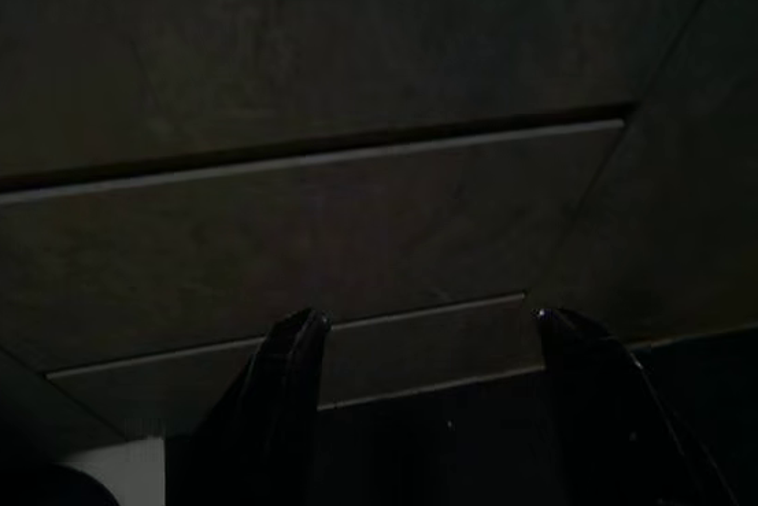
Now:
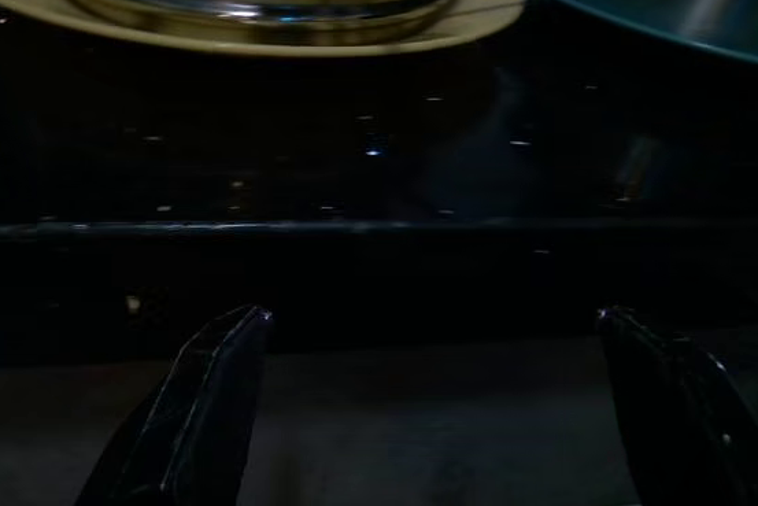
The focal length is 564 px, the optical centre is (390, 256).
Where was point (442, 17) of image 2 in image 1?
out of view
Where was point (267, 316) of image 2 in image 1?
on the gripper
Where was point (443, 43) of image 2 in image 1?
out of view
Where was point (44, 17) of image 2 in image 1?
out of view
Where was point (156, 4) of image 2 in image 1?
out of view
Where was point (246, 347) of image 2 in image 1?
on the gripper
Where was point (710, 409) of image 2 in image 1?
on the gripper
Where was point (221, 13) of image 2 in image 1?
out of view
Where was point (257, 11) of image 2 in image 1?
out of view
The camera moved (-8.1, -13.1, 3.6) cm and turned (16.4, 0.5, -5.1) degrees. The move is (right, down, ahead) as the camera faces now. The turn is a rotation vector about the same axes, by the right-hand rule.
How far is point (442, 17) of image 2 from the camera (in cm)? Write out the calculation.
Match in image 1: out of view, so can't triangulate
Depth by eye: about 23.5 cm
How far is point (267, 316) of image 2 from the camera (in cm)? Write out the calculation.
Match in image 1: it moves with the camera, so can't triangulate
Depth by eye: about 10.6 cm
